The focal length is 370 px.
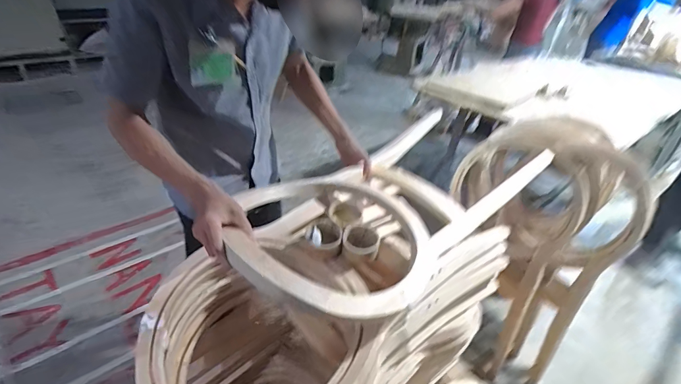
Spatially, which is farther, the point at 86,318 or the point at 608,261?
the point at 86,318

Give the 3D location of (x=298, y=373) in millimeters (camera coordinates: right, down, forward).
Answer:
(-143, 611, 1232)

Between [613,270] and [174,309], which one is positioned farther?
[613,270]

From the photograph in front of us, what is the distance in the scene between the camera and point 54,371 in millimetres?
1485

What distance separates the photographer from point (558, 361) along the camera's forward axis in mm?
1577

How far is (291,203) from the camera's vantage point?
37.92 inches

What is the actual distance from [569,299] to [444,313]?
2.390 feet

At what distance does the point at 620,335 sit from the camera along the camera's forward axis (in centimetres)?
168.9

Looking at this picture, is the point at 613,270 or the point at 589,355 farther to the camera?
the point at 613,270

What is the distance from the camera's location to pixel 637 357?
1607 millimetres

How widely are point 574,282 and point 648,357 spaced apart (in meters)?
0.67

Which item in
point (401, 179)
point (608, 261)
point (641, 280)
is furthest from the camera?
point (641, 280)

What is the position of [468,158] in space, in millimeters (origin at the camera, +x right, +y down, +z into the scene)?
(490, -130, 1400)

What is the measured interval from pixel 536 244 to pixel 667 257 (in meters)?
1.52

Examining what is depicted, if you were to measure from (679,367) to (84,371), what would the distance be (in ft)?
8.15

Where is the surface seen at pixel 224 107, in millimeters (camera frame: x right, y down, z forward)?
(-273, -198, 858)

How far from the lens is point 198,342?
0.91 m

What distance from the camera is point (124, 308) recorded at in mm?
1738

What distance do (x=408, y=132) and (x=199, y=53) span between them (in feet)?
2.23

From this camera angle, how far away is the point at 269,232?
0.91 metres

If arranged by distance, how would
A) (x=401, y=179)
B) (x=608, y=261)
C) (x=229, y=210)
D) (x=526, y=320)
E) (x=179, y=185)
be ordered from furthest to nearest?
1. (x=526, y=320)
2. (x=608, y=261)
3. (x=401, y=179)
4. (x=179, y=185)
5. (x=229, y=210)

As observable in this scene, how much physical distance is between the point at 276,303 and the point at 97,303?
1277 mm

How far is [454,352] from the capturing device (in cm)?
102.9
